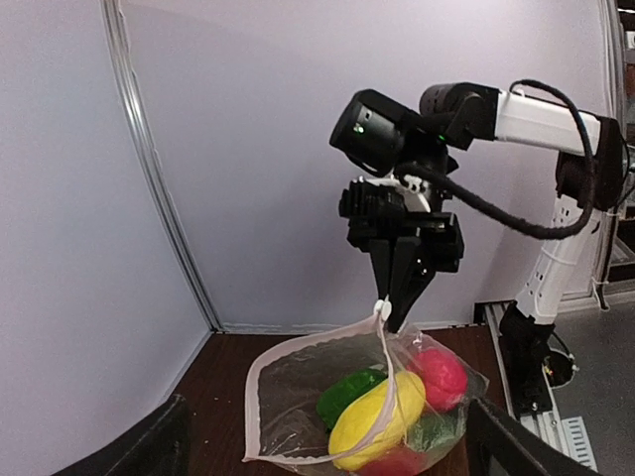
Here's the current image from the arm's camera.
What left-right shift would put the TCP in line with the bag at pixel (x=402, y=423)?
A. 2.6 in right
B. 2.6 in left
A. 2.6 in right
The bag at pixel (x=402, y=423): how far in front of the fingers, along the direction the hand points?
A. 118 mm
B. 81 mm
A. 118 mm
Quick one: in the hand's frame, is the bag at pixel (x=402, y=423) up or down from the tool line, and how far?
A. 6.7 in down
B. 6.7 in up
A. 6.7 in down
